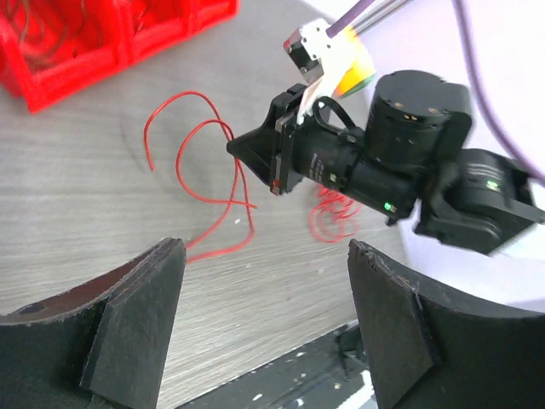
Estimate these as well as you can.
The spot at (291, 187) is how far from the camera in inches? 13.5 inches
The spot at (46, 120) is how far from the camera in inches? 12.6 inches
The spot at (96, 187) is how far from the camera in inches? 13.3 inches
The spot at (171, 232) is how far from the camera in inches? 15.1 inches
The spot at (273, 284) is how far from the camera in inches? 18.8 inches
